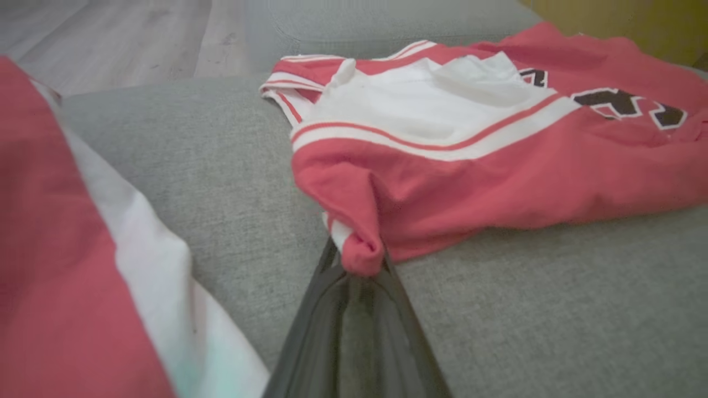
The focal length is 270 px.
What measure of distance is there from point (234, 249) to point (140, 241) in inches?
1.20

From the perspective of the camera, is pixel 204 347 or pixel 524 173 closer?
pixel 204 347

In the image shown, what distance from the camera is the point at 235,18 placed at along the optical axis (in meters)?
1.31

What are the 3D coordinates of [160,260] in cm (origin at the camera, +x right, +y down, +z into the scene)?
(-6.3, 1.6, 8.6)

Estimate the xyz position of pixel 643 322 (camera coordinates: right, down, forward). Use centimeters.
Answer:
(10.9, 4.2, 9.5)

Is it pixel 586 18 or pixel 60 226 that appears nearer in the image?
pixel 60 226

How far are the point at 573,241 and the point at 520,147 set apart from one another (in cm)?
4.8

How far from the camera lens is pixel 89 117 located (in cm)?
16.9

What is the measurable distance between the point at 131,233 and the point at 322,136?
0.08 metres

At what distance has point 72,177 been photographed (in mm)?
93

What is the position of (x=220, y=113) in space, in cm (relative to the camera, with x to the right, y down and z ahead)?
(-8.6, -6.3, 17.2)

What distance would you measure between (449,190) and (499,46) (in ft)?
0.74

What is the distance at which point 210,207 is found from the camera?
0.12 meters

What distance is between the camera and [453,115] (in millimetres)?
145

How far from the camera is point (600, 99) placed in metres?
0.19

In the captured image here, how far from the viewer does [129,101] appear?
186mm

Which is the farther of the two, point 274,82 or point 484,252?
point 274,82

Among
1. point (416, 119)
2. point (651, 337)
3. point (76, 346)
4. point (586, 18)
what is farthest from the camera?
point (586, 18)

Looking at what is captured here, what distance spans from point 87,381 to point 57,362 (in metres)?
0.01

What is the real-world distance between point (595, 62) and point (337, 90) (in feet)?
0.82

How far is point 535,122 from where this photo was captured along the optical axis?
0.13m

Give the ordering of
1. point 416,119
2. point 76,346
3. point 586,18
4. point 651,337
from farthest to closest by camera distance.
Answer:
point 586,18 > point 416,119 > point 651,337 > point 76,346

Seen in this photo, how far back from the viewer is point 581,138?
12.8 centimetres
